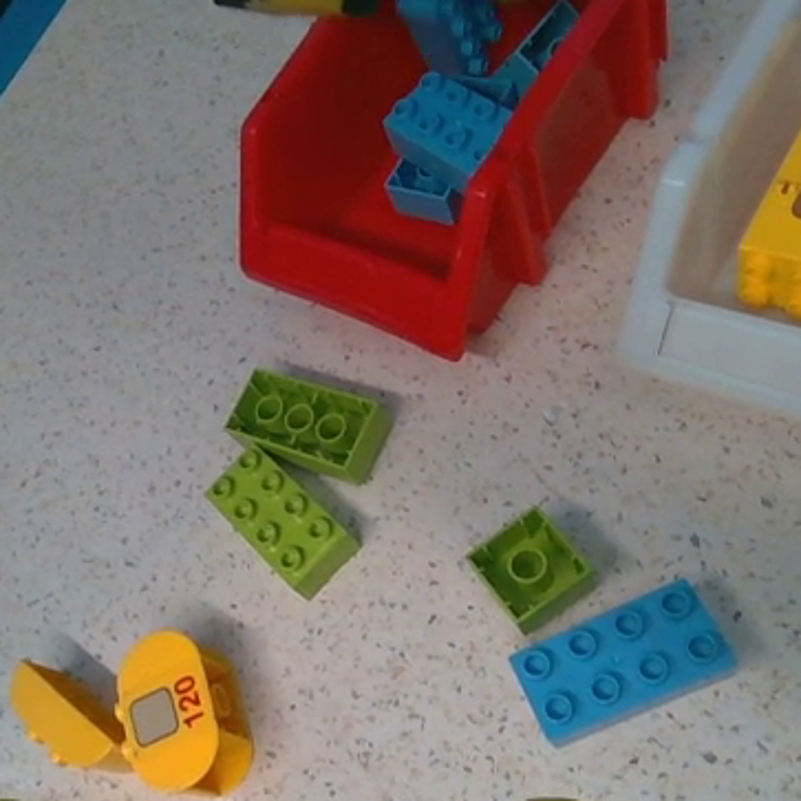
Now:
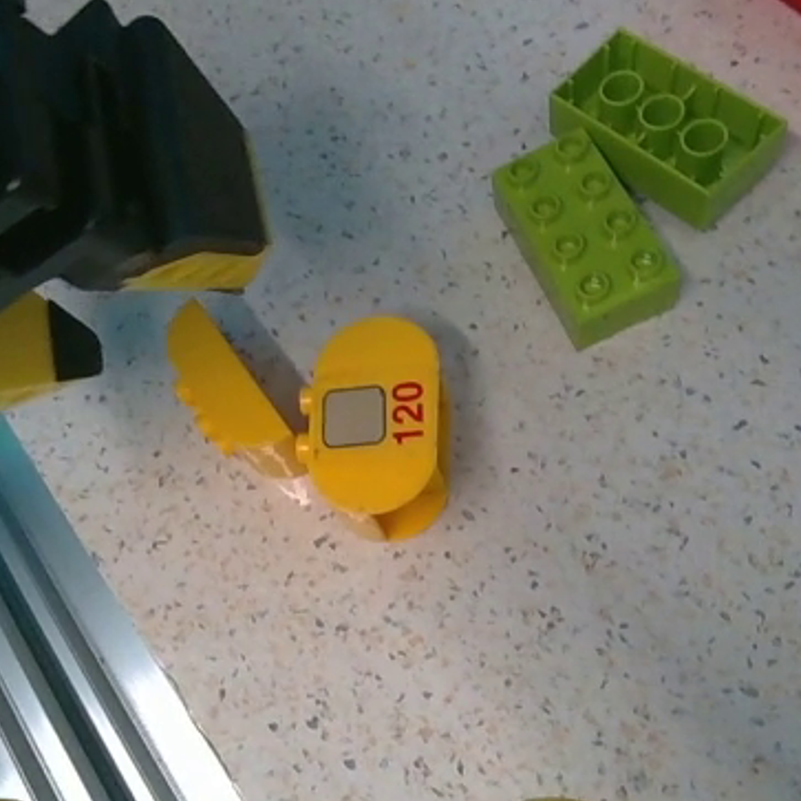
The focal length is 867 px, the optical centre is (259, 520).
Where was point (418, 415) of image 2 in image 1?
[196, 701]
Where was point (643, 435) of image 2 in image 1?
[370, 649]
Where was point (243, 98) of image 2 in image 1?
[30, 482]
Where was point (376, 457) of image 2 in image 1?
[177, 743]
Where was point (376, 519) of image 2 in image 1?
[196, 788]
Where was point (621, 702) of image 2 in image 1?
out of view
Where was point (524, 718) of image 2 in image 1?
out of view
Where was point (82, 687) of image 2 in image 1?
out of view
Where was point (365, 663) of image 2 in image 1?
out of view
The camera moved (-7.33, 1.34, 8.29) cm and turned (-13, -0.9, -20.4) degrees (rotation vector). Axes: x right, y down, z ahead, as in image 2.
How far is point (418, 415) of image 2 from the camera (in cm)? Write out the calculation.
Same point in image 1: (196, 701)
Lens distortion: small
Without the rotation = (196, 701) rotated by (13, 0.9, 20.4) degrees = (187, 476)
Disparity in x = 187 − 418 = -231 px
Pixels from centre = 187 − 259 = -72 px
Depth = (focal length × move right − pixels from centre × move ahead) ÷ disparity = (867 × (-7.33) − (-72) × 8.29) ÷ (-231) = (-6355.11 − (-596.88)) ÷ (-231) = -5758.23 ÷ (-231) = 24.9 cm
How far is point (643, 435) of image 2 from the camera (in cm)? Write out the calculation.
Same point in image 1: (370, 649)
Lens distortion: small
Without the rotation = (370, 649) rotated by (13, 0.9, 20.4) degrees = (365, 488)
Disparity in x = 365 − 643 = -278 px
Pixels from centre = 365 − 259 = 106 px
Depth = (focal length × move right − pixels from centre × move ahead) ÷ disparity = (867 × (-7.33) − 106 × 8.29) ÷ (-278) = (-6355.11 − 878.74) ÷ (-278) = -7233.85 ÷ (-278) = 26.0 cm
